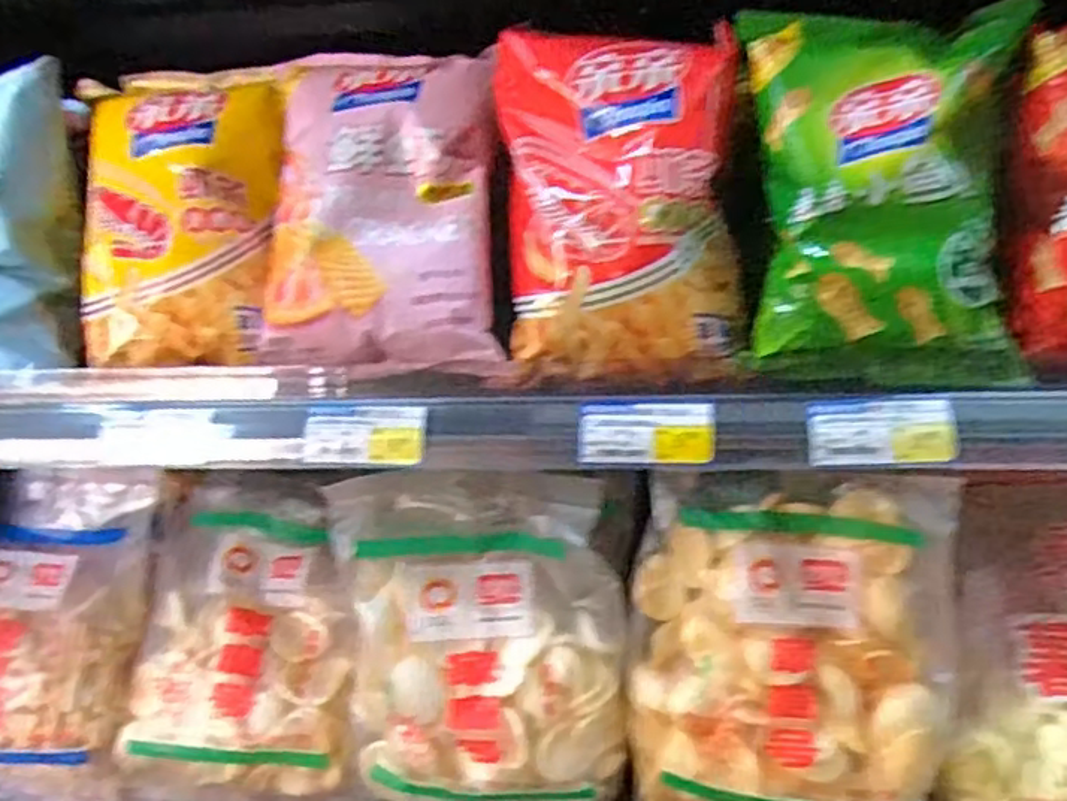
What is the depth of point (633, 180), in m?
0.49
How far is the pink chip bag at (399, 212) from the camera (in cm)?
56.0
